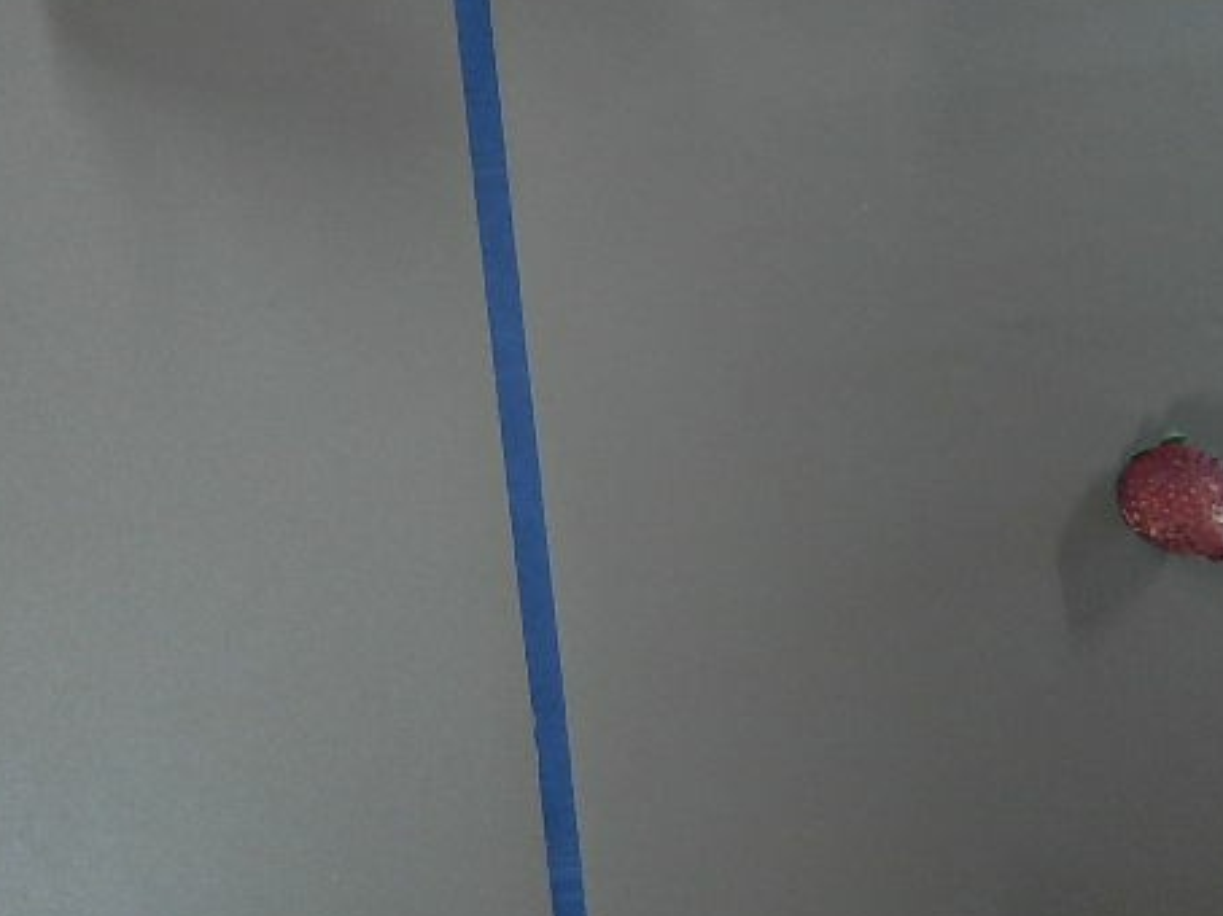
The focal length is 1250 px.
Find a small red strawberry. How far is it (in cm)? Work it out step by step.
Location: (1173, 488)
Endpoints: (1155, 545), (1212, 456)
Size in the image = √((1212 - 1155)² + (545 - 456)²) = 106 px
Real size ≈ 2.9 cm
Depth = focal length · real size / size in the image = 1250 · 2.9 / 106 = 34.2 cm
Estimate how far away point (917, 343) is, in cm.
36.1
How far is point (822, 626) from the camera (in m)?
0.367
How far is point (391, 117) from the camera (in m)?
0.351
